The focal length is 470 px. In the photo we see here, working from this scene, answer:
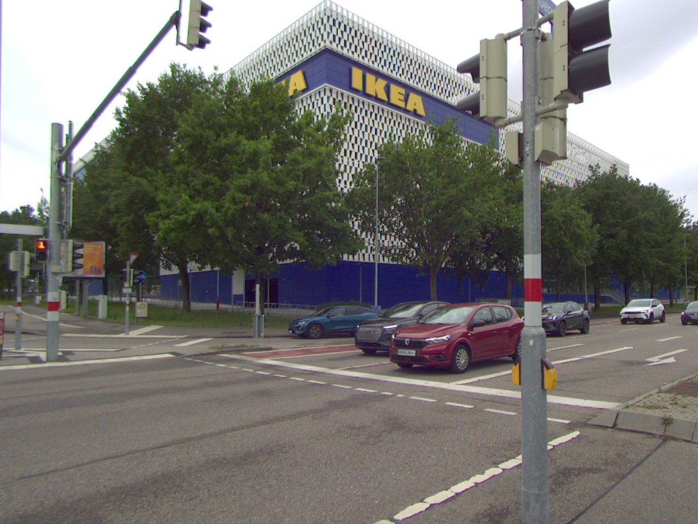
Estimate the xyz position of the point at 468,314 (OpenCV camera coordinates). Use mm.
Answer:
(2711, 1135, 10558)

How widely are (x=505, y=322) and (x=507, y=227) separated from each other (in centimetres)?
2743

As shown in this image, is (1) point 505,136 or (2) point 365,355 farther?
(2) point 365,355

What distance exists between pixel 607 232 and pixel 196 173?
43653 millimetres

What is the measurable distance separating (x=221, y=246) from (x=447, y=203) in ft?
49.6

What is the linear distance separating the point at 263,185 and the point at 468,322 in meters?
17.9

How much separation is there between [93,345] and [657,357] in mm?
16760

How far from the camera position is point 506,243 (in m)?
36.4

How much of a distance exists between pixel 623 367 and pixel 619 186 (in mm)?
51099

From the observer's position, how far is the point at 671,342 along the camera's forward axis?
1486 cm

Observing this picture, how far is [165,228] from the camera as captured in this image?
27.6m

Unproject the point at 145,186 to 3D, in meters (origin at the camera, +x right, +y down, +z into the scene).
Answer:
(-13.67, -4.91, 32.82)

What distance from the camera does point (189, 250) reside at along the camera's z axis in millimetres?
34167

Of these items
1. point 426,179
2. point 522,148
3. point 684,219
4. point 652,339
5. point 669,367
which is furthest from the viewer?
point 684,219

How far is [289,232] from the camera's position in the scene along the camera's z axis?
27240mm

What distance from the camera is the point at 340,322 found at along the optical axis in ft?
73.4

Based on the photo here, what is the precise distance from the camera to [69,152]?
13.3 meters

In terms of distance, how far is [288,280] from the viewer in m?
49.7

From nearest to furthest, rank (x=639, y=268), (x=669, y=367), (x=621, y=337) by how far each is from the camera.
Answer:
(x=669, y=367) → (x=621, y=337) → (x=639, y=268)

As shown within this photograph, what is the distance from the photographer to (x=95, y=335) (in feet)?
70.2

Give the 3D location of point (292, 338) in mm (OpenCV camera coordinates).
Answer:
(-2315, 3038, 19610)

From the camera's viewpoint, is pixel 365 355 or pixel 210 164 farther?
pixel 210 164

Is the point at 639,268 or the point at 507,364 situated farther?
the point at 639,268
